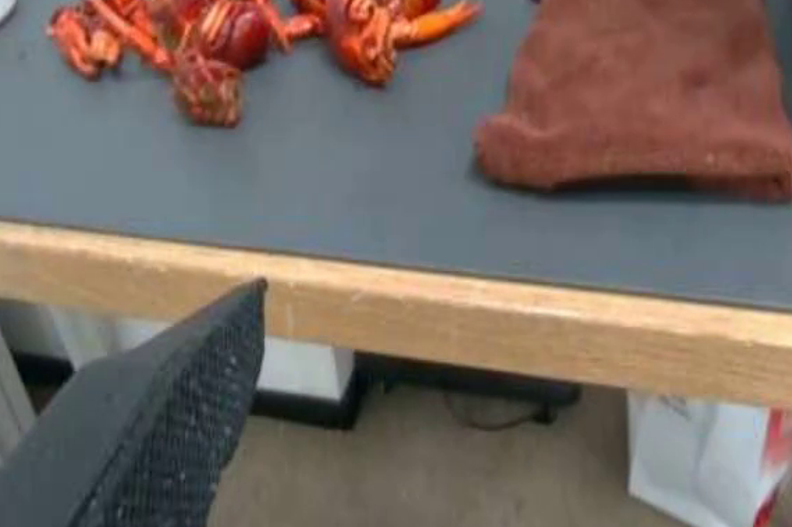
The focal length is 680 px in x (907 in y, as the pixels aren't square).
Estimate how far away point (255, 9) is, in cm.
38.4
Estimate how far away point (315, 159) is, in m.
0.311
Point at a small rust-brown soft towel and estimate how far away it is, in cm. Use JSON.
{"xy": [646, 67], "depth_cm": 32.2}
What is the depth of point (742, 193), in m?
0.275
